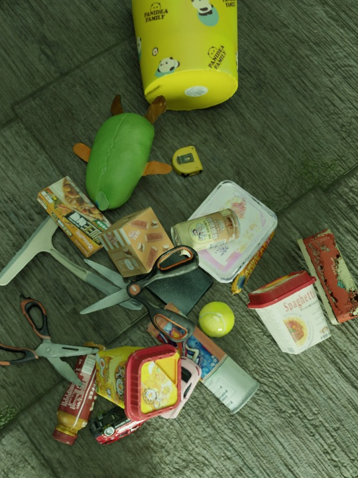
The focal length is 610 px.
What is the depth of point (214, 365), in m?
1.051
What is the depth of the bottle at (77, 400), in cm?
106.5
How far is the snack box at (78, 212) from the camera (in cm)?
115.3
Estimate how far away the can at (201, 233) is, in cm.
110.0
